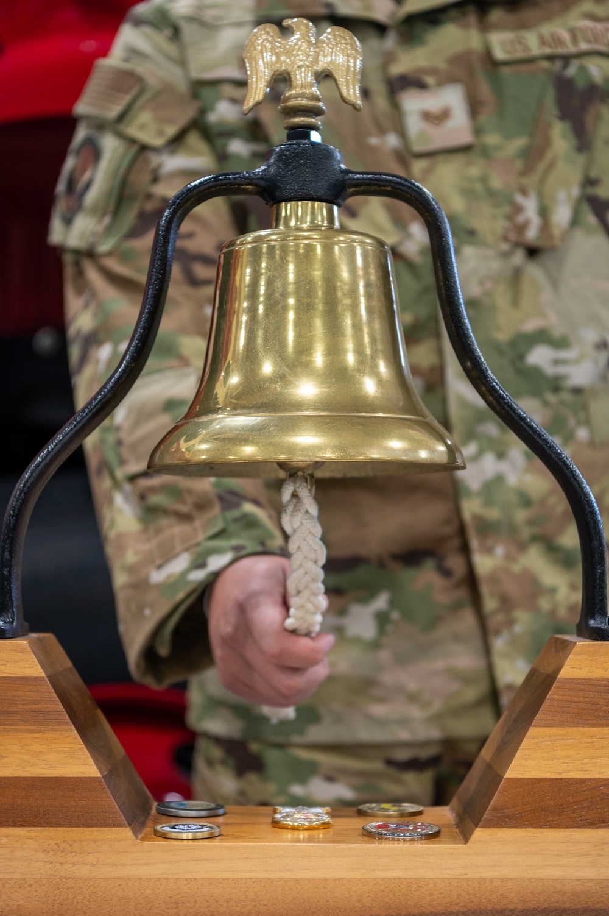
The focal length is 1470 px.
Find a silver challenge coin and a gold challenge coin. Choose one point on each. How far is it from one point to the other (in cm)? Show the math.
Silver challenge coin: at (400, 830), depth ≈ 82.6 cm
Gold challenge coin: at (301, 819), depth ≈ 84.6 cm
Offset across the image ≈ 5.6 cm
Depth offset = 84.6 - 82.6 = 2.0 cm
Straight-line distance = √(offset across the image² + depth offset²) = √(5.6² + 2.0²) = 5.9 cm
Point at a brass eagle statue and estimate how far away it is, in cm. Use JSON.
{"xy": [302, 69], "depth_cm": 83.1}
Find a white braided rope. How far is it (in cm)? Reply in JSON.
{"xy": [301, 567], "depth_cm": 86.3}
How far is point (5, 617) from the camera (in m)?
0.846
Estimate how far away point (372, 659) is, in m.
1.226
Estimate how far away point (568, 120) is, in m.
1.233
